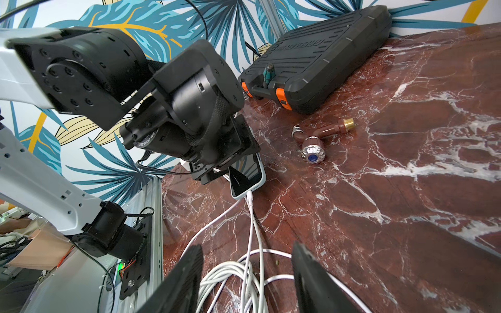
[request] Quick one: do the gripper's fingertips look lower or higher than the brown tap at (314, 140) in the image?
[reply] Lower.
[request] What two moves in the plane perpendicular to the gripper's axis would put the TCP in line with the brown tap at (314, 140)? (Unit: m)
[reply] 0.114 m to the right, 0.026 m down.
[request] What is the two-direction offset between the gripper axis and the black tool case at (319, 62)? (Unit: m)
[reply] 0.152 m to the right, 0.084 m up.
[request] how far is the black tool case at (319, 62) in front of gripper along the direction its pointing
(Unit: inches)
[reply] Approx. 13.9 in.
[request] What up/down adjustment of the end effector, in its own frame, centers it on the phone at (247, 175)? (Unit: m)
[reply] 0.075 m down.
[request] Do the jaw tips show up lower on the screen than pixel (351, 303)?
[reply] No.
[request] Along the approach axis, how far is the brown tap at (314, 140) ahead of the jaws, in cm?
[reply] Approx. 21.5 cm.
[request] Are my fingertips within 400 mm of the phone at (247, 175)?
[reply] Yes.
